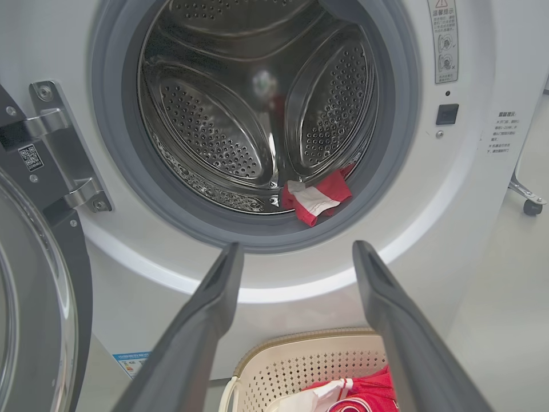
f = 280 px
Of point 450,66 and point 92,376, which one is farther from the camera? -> Point 92,376
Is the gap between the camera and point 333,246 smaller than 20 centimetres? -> No
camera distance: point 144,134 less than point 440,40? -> No
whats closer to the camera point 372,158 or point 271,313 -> Point 372,158
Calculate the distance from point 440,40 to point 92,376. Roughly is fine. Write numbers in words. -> Sixty-eight centimetres
